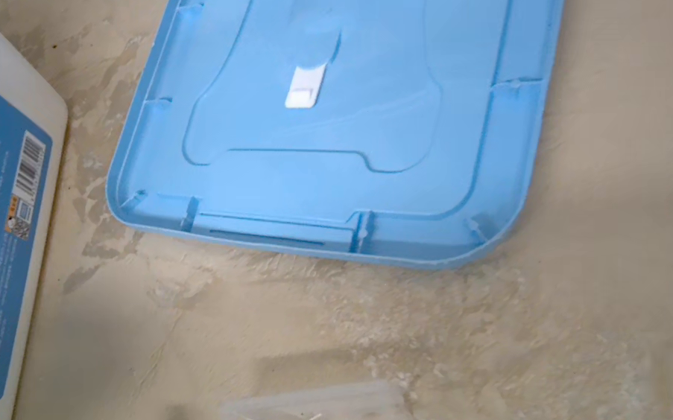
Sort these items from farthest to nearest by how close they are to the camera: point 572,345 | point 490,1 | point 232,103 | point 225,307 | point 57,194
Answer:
point 57,194, point 232,103, point 490,1, point 225,307, point 572,345

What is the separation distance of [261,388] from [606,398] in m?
0.14

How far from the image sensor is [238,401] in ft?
0.81

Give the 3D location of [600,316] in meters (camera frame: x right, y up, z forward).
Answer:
(0.100, -0.041, 0.223)

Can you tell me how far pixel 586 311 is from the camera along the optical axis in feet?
0.74

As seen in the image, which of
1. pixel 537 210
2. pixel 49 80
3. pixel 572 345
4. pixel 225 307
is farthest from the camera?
pixel 49 80

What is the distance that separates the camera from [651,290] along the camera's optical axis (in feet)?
0.73

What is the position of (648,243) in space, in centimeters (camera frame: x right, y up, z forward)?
(11.9, -1.5, 23.0)

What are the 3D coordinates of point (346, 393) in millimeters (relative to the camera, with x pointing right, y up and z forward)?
(3, -81, 234)

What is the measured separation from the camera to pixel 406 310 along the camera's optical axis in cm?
24.4

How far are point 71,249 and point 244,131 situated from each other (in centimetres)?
14.7

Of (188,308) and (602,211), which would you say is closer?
(602,211)

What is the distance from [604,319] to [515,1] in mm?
154

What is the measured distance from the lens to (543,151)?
0.849 ft

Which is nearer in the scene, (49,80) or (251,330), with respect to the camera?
(251,330)

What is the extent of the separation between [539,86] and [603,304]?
0.10 meters

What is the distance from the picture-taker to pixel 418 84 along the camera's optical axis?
0.29 meters

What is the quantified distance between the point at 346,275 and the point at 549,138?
0.11 meters

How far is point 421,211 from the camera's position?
10.13 inches

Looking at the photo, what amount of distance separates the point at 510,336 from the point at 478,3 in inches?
6.44

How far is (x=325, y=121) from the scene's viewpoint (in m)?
0.29

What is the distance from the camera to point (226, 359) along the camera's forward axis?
258 mm

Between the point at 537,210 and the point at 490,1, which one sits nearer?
the point at 537,210
